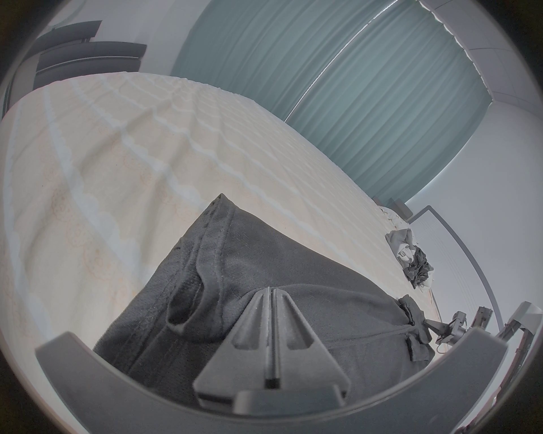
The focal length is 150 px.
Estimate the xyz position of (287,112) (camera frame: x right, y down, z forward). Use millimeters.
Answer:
(165, -1034, 1250)

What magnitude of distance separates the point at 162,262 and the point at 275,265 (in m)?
0.088

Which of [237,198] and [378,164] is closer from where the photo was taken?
[237,198]

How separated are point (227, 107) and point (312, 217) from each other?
463 millimetres

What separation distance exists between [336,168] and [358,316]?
38.87 inches

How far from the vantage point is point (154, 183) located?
0.360 feet

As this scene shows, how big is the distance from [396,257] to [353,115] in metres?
1.353

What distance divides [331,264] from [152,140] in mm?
275

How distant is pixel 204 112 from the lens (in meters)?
0.275

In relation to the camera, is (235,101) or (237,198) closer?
(237,198)

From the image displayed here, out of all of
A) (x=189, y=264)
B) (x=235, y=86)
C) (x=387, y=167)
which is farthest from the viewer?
(x=387, y=167)

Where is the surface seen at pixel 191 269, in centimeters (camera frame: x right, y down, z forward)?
(-5.0, 3.3, 8.3)

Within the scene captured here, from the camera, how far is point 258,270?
0.368ft

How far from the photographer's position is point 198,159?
16.6 centimetres

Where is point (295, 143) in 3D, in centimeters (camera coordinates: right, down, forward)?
(10.9, -33.3, 61.2)

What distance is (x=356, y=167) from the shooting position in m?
1.418

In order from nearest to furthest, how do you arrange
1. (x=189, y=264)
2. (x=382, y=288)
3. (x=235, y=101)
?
(x=189, y=264)
(x=382, y=288)
(x=235, y=101)

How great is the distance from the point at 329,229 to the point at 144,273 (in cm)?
26.0

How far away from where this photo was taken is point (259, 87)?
114.9cm

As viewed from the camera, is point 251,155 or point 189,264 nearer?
point 189,264

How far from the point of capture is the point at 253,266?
0.113 meters

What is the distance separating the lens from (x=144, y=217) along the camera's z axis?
8.9 cm

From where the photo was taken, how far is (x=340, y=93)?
3.417ft
